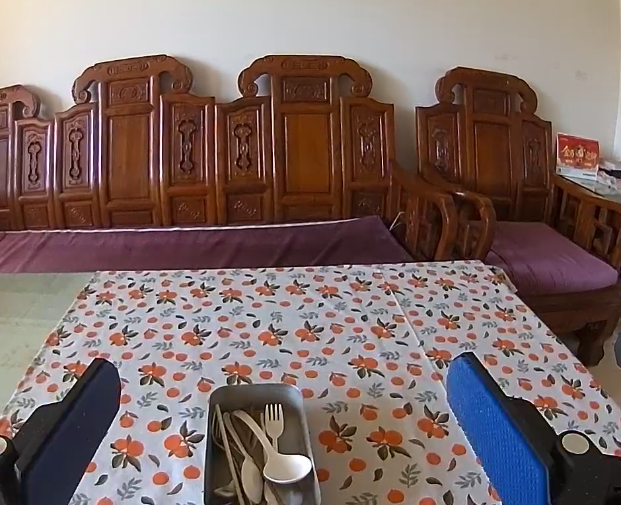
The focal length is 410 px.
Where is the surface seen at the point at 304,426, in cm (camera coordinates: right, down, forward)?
(-0.6, 21.4, 47.1)

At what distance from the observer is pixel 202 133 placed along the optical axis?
148.7 cm

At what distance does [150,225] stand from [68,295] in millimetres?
734

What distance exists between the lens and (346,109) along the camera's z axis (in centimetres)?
152.0

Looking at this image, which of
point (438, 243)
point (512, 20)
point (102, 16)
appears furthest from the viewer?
point (512, 20)

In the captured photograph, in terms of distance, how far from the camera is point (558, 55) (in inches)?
60.47

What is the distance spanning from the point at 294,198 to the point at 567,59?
1.532m

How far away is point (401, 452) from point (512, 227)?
52.05 inches

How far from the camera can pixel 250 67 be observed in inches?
56.78

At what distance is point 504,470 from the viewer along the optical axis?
7.8 cm

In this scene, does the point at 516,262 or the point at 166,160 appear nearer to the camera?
the point at 516,262

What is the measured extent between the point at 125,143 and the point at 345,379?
1.318 meters

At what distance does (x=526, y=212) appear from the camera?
166.1 cm

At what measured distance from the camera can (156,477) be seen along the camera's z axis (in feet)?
1.388

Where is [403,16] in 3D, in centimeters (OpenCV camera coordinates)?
(39.8, -96.7, 144.7)

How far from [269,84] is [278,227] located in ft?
1.837

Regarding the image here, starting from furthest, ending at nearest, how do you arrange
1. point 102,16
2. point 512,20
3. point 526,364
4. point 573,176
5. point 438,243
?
point 573,176 → point 512,20 → point 102,16 → point 438,243 → point 526,364

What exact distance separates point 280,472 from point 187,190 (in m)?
1.285

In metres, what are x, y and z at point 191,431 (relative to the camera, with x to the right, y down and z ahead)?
(-0.159, 0.246, 0.500)

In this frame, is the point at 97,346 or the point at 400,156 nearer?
the point at 97,346

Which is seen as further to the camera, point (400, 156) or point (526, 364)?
point (400, 156)

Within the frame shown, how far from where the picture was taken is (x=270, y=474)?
1.356 feet

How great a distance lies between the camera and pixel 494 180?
1631 millimetres
